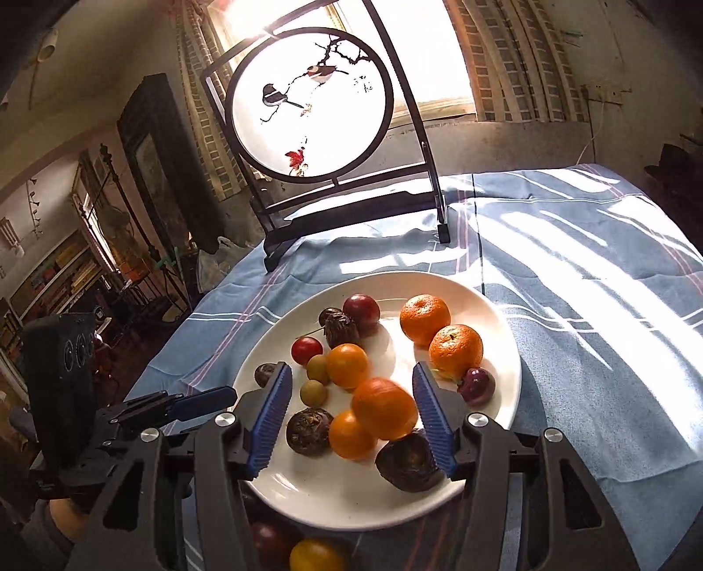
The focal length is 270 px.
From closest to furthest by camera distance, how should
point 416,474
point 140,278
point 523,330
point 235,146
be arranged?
point 416,474, point 523,330, point 235,146, point 140,278

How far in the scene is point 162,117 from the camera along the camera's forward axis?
1031 mm

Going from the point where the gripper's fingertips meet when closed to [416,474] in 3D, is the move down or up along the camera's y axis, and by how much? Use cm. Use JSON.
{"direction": "down", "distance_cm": 6.6}

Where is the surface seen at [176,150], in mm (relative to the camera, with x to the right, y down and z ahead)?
(-1053, -887, 1172)

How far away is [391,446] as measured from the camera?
154 millimetres

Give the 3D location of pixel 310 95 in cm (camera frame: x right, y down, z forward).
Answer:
(-7.2, -34.3, 35.6)

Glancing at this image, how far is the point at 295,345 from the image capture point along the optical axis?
0.27m

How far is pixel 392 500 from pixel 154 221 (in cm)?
213.3

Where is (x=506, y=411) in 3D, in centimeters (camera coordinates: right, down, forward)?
(9.6, 7.0, 14.0)

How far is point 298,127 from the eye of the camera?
0.40 meters

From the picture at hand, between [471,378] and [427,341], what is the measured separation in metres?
0.06

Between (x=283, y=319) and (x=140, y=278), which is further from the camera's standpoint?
(x=140, y=278)

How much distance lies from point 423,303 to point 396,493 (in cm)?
15.5

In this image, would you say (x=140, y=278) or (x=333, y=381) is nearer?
(x=333, y=381)

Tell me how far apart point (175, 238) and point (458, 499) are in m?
2.00

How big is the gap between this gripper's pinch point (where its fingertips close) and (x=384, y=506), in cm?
9.7

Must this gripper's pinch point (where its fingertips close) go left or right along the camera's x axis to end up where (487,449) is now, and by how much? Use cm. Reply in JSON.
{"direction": "right", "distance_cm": 3.7}

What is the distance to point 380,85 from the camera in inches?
13.12

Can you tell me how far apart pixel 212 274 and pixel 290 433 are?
3.991ft

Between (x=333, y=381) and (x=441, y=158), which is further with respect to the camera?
(x=441, y=158)

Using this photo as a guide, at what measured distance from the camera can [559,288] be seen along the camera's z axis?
23.4 cm

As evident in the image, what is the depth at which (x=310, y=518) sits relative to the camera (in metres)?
0.13

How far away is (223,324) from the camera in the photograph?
41.5 cm

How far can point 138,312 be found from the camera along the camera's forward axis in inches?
106.54

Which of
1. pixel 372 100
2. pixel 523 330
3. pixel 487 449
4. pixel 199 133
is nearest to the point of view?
pixel 487 449

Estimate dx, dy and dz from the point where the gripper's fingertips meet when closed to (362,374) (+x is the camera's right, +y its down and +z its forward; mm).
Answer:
(6, 26, 89)

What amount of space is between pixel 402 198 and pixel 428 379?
40.2cm
